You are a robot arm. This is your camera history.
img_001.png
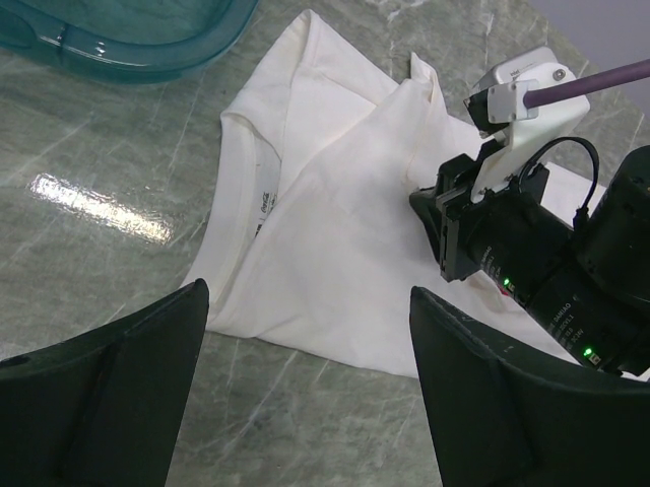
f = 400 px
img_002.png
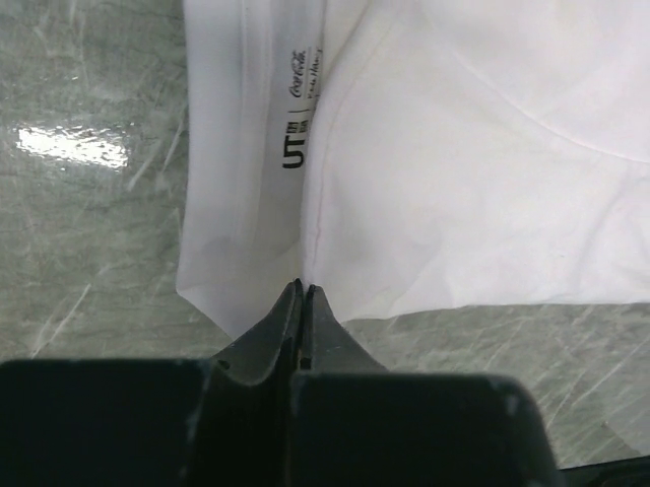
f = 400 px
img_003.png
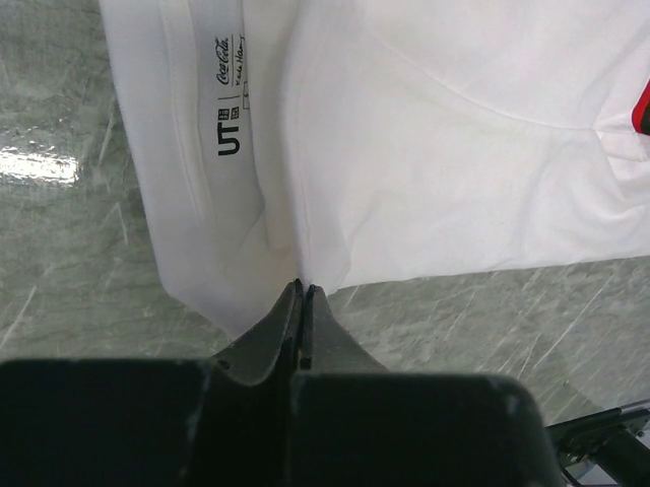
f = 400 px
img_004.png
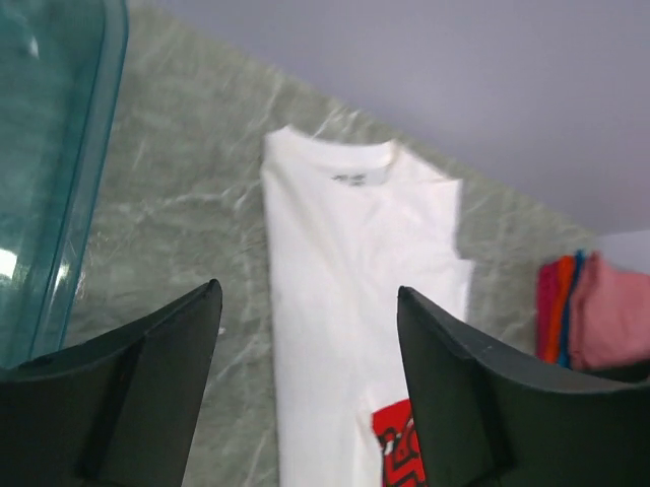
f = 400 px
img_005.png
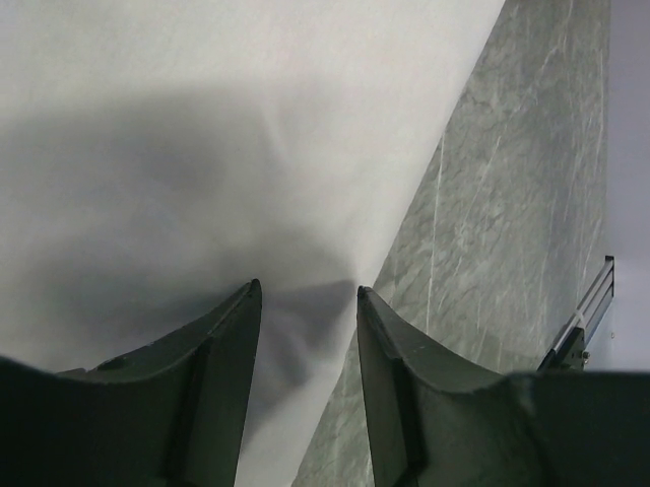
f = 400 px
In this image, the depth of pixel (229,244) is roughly 14.9 centimetres.
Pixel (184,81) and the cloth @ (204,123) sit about 1.4 centimetres from each other.
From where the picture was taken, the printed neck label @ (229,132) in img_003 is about 17.3 centimetres away.
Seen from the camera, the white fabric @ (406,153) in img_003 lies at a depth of 21.1 centimetres.
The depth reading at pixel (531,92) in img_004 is 41.3 centimetres.
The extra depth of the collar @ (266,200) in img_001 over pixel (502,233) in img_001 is 7.2 centimetres.
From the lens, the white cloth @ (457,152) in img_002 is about 19.0 centimetres away.
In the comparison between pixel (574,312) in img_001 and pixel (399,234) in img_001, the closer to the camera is pixel (574,312) in img_001.
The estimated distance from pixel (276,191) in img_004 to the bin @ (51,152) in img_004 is 19.0 centimetres.
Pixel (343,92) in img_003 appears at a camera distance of 18.4 centimetres.
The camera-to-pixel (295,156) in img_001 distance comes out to 33.2 centimetres.
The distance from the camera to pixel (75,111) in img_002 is 14.0 centimetres.
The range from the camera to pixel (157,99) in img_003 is 15.5 centimetres.
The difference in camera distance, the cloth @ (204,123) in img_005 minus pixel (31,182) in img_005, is 2.5 centimetres.
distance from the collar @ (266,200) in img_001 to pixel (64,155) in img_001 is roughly 14.2 centimetres
